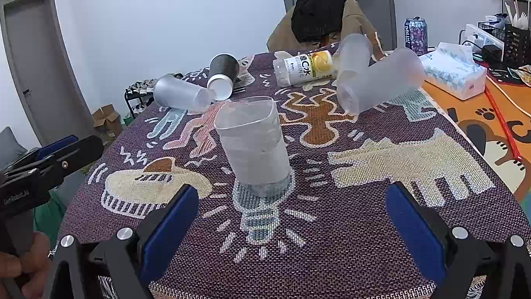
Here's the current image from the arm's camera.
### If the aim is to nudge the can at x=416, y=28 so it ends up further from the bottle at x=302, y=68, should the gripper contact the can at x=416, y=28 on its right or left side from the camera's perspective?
left

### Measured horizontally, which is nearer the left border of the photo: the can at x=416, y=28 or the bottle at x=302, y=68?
the bottle

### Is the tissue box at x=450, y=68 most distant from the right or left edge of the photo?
left

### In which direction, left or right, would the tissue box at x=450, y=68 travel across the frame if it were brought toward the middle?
left

